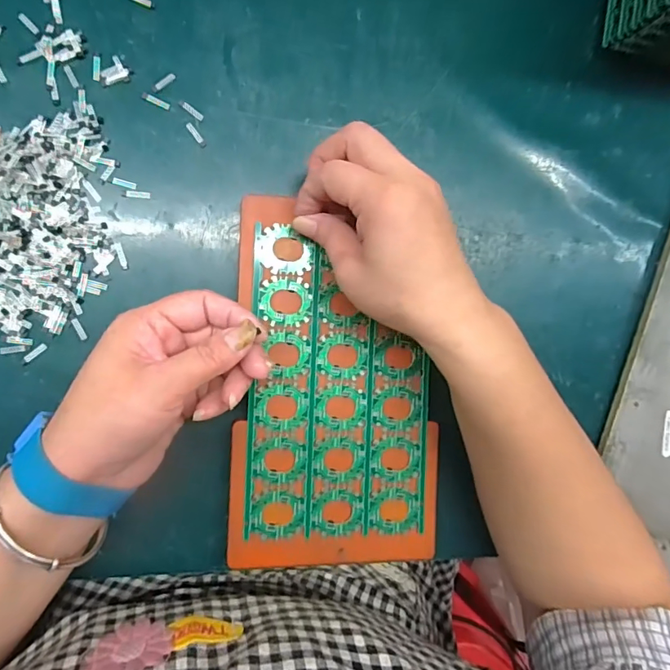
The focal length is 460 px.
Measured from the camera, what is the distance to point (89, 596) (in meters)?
0.31

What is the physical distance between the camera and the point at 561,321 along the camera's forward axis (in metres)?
0.36

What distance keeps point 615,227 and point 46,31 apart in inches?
16.47

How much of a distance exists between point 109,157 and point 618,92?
37.4 cm

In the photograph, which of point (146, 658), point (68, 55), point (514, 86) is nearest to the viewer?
point (146, 658)

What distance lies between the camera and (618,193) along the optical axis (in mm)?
363

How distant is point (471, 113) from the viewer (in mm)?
335

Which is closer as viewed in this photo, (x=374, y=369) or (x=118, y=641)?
(x=118, y=641)

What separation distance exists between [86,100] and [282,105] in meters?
0.12

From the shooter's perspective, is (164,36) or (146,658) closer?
(146,658)

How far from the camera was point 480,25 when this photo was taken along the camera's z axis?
1.093 feet

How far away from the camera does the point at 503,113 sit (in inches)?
13.35

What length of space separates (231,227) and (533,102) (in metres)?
0.24

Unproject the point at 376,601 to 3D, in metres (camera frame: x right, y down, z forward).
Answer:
(0.028, 0.188, 0.338)

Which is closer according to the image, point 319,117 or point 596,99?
point 319,117

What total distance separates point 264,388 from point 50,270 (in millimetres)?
153

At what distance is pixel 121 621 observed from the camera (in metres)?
0.24

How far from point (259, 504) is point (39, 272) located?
201 mm

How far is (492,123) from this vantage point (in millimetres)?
338

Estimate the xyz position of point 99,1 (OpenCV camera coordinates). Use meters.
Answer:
(-0.151, -0.212, 0.278)

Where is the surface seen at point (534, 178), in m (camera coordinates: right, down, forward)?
(0.147, -0.117, 0.350)

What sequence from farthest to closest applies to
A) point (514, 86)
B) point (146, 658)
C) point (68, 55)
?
point (514, 86) → point (68, 55) → point (146, 658)

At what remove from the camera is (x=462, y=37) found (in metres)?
0.33
